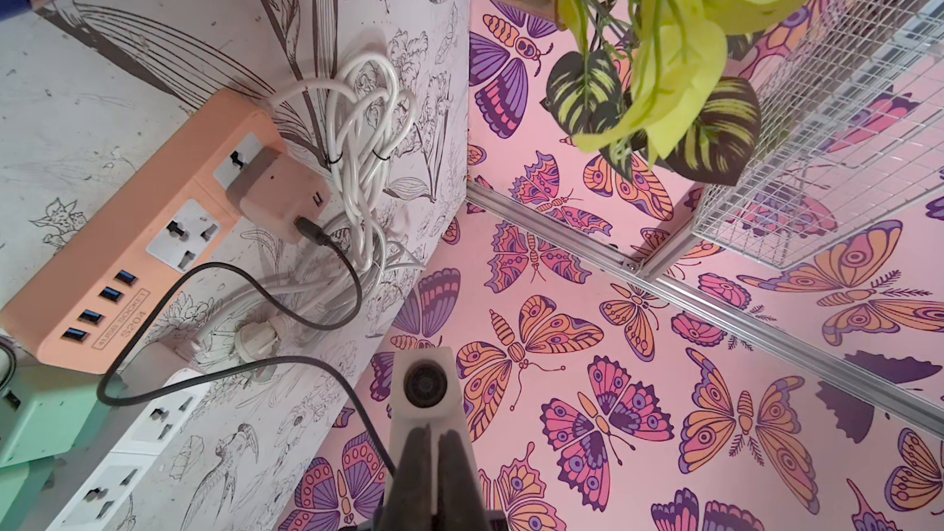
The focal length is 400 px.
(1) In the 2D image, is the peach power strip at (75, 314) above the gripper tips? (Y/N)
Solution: Y.
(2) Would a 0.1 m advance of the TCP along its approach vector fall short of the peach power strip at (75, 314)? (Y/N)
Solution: N
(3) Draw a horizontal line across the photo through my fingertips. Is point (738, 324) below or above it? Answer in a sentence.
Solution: In the photo, point (738, 324) is above the fingertips.
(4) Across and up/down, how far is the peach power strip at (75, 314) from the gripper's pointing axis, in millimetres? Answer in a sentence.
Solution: Move the gripper 169 mm to the left and 30 mm down.
